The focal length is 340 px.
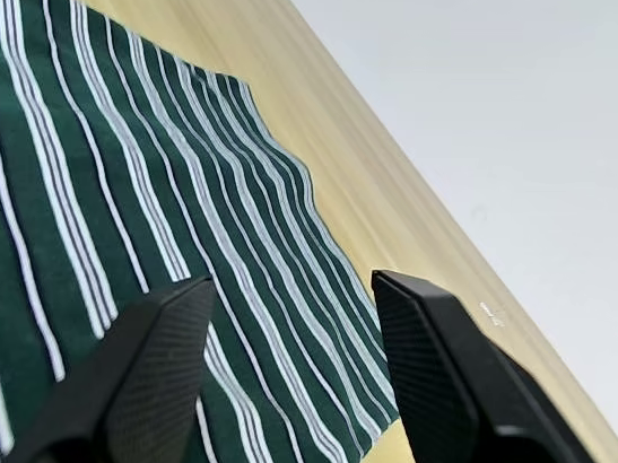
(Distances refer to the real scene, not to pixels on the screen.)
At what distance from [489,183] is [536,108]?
0.393 feet

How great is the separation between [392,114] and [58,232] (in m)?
0.57

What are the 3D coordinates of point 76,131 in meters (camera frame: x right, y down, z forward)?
(-0.110, -0.047, 0.162)

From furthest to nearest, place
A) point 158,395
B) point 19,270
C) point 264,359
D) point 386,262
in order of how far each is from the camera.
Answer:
point 386,262 > point 264,359 > point 19,270 > point 158,395

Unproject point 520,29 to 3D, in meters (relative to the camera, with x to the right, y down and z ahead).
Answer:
(0.303, -0.289, 0.500)

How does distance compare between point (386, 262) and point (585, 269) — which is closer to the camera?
point (386, 262)

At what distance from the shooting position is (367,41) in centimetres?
59.2

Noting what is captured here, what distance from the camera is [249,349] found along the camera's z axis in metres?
0.17

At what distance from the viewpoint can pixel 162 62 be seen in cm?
26.0

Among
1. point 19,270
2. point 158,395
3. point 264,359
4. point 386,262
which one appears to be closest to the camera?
point 158,395

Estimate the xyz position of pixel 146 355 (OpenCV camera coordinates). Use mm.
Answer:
(-30, 22, 62)

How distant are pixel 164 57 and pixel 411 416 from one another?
29.3 cm

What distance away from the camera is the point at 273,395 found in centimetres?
16.6

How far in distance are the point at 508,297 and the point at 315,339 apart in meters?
0.49

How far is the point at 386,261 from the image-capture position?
14.33 inches

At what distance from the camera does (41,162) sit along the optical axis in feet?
0.46

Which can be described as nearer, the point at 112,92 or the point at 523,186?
the point at 112,92

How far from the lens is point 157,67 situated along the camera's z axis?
0.25 m

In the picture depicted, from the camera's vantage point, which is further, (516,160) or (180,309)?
(516,160)

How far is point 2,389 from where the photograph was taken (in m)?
0.10

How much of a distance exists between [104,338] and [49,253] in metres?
0.08

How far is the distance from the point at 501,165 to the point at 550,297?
22.1 cm

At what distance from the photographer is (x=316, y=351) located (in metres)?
0.21
